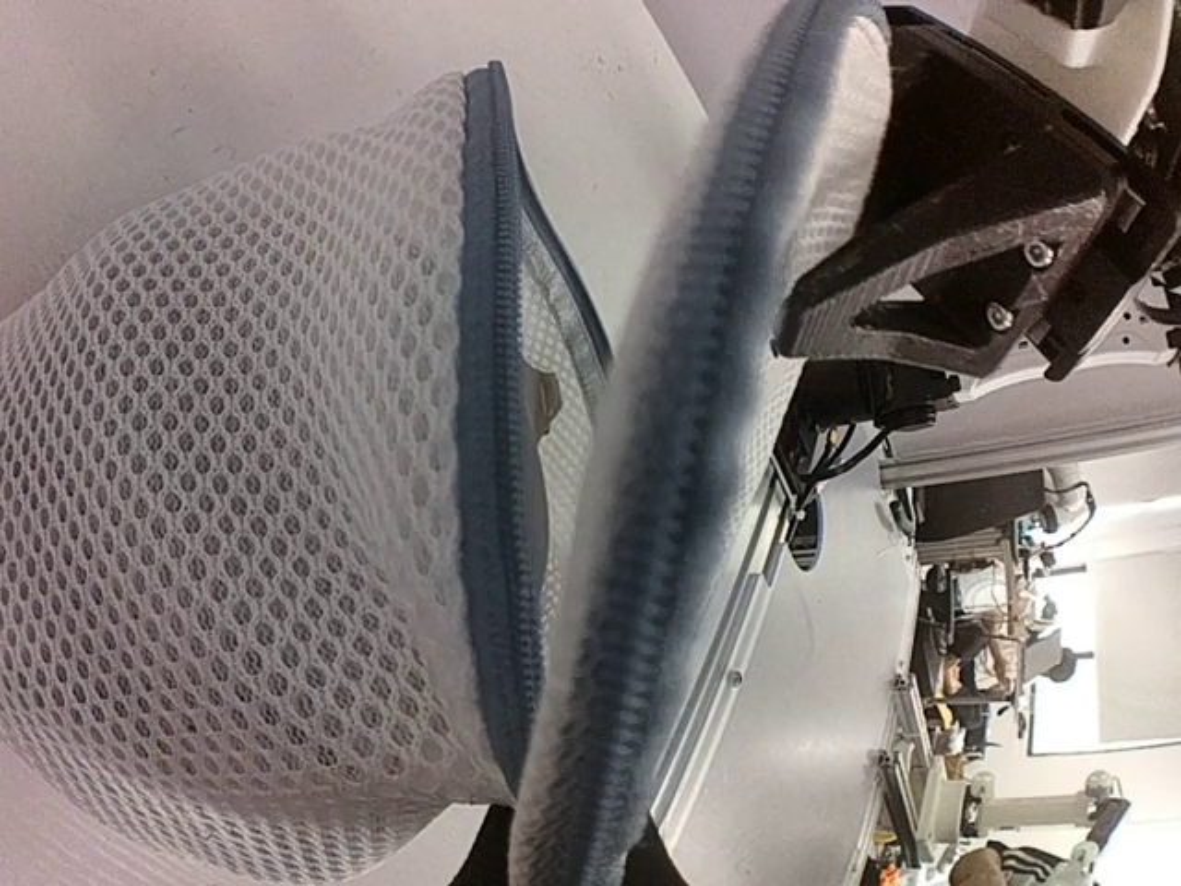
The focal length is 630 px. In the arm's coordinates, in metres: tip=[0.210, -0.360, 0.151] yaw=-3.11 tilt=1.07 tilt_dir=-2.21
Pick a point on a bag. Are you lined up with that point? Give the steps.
Bag: pixel (288, 706)
Where the gripper would land if lowered vertically: (251, 677)
Error right in the picture ≈ -0.029 m, ignoring height (the point only appears right of the landing spot because of the viewpoint)
Error up in the picture ≈ 0.004 m
Picture right, in the arm's axes = (cos(yaw), sin(yaw)) = (cos(-3.11), sin(-3.11)) = (-1.000, -0.032)
Picture up, in the arm's axes = (-sin(yaw), cos(yaw)) = (0.032, -1.000)
Move = error right * picture right + error up * picture up = -0.029 * (-1.000, -0.032) + 0.004 * (0.032, -1.000) = (0.029, -0.003) m
New position = tip + move = (0.210, -0.360) + (0.029, -0.003) = (0.239, -0.363) m
Length of the move = sqrt(0.029^2 + (-0.003)^2) = 0.029 m
Lined up (within 0.02 m)? 0.029 >= 0.02, so no
